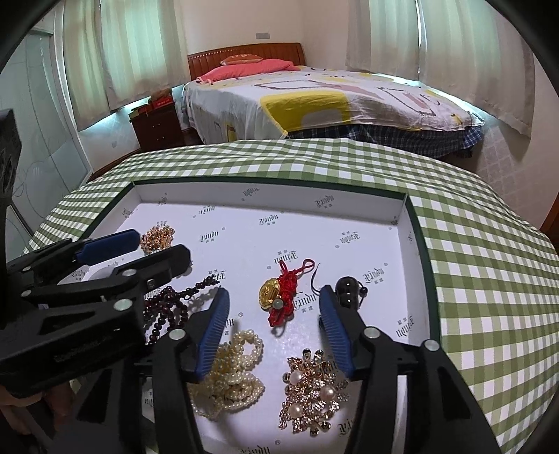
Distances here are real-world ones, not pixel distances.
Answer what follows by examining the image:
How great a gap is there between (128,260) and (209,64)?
2420 mm

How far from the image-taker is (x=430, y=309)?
9.8 cm

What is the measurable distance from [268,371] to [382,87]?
3.314 ft

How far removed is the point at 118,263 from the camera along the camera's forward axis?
18.6 centimetres

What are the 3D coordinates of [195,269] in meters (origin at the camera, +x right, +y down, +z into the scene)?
(-0.066, 0.025, 0.174)

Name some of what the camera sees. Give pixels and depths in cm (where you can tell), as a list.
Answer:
- black gourd pendant [347,291]: 13.2 cm
- dark red bead bracelet [168,307]
- gold chain [157,237]
- pearl brooch [312,391]: 9.1 cm
- shallow white box [266,190]: 20.4 cm
- pearl strand [232,370]

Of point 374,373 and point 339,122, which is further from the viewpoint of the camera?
point 339,122

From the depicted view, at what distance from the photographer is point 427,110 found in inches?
22.77

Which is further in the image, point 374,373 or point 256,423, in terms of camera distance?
point 256,423

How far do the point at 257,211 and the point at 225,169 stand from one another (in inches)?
4.43

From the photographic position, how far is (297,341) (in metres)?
0.126

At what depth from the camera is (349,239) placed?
17.9 cm

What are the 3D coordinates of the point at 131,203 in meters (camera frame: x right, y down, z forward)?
(-0.195, -0.051, 0.246)

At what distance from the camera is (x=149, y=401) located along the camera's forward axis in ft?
0.306

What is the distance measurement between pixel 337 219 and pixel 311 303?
9.0cm

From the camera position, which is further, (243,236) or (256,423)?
(243,236)

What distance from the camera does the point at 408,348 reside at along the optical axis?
65 millimetres

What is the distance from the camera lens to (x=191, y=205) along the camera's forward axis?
0.238 metres
